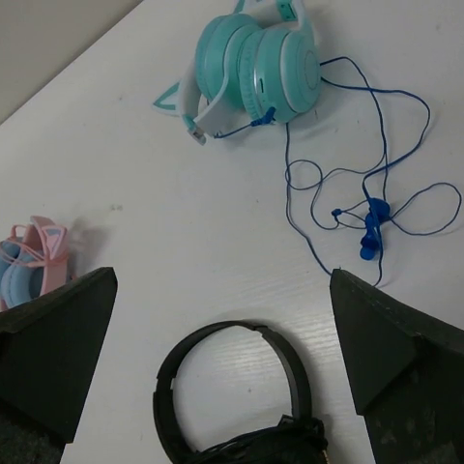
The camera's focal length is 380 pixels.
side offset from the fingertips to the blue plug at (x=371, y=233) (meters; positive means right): +0.114
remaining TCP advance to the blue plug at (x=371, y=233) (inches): 4.4
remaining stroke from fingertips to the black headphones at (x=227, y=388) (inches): 1.3
